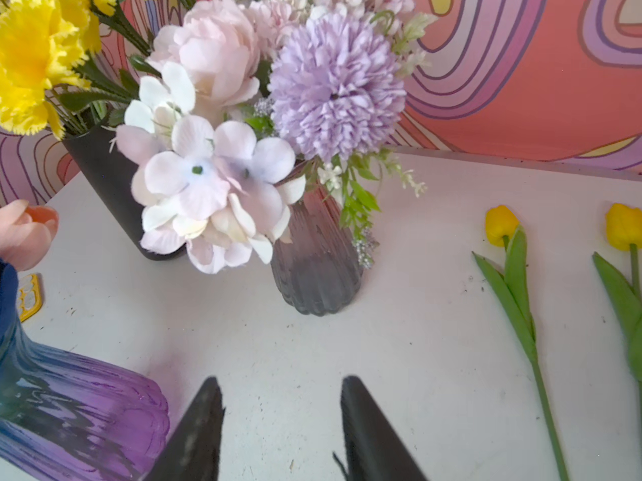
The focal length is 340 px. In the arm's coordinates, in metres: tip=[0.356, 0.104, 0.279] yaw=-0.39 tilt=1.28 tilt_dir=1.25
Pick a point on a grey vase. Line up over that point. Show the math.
Grey vase: at (315, 278)
Spot straight below the gripper: below the image
Error right in the image ≈ -0.011 m
Error up in the image ≈ 0.172 m
Image right, in the arm's axes = (cos(yaw), sin(yaw)) = (cos(-0.39), sin(-0.39)) = (0.925, -0.380)
Image up, in the arm's axes = (-sin(yaw), cos(yaw)) = (0.380, 0.925)
Move = error right × image right + error up × image up = -0.011 × (0.925, -0.380) + 0.172 × (0.380, 0.925) = (0.055, 0.163) m
Goal = tip + move = (0.356, 0.104) + (0.055, 0.163) = (0.411, 0.267) m
Distance to move = √(0.055² + 0.163²) = 0.172 m
Lined up before the move (within 0.02 m)? 0.172 ≥ 0.02, so no
